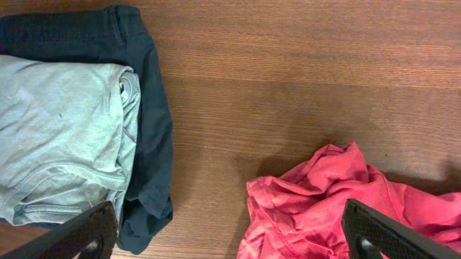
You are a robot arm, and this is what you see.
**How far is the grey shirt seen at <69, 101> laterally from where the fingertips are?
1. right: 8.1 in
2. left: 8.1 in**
2

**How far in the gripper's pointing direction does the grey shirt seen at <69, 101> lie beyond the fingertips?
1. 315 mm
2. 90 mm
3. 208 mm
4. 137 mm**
3

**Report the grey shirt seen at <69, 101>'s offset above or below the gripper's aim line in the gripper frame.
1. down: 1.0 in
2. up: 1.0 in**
1

